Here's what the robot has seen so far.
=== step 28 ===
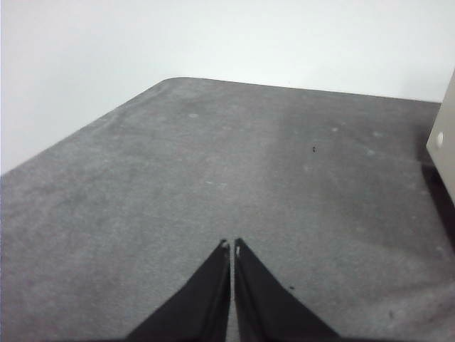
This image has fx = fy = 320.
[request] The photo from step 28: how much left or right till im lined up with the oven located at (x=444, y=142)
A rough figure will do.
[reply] 0.23 metres to the right
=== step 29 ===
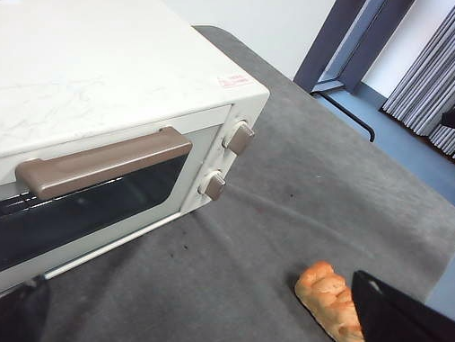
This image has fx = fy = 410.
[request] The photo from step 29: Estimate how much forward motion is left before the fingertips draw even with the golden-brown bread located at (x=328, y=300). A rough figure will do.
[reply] around 0.31 metres
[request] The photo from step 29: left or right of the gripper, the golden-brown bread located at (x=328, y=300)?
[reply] right
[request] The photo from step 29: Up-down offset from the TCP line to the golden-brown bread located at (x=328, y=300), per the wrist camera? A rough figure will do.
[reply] 0.23 metres down
